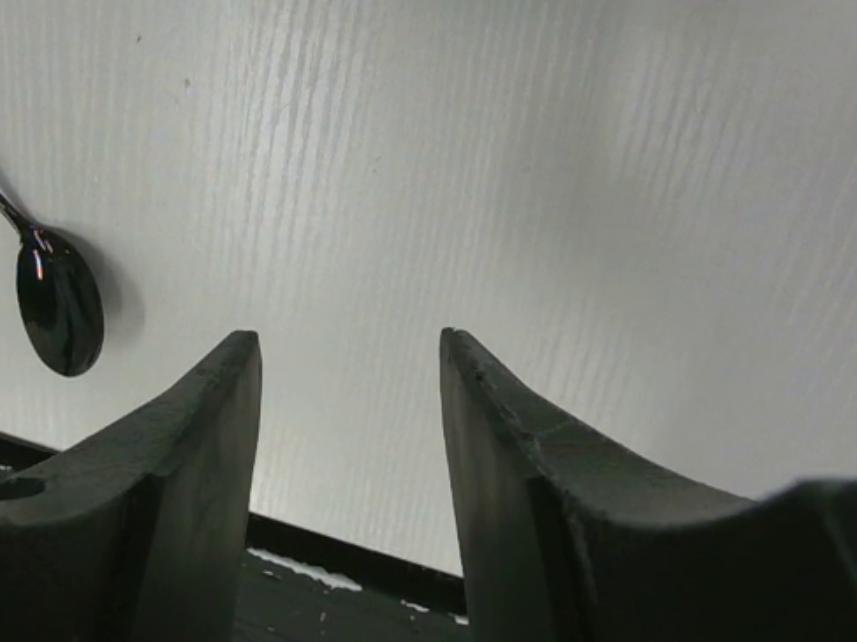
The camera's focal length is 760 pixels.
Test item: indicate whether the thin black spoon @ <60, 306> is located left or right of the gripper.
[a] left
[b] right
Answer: a
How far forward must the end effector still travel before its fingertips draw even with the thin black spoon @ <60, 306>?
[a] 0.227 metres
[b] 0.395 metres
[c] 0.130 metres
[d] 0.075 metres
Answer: d
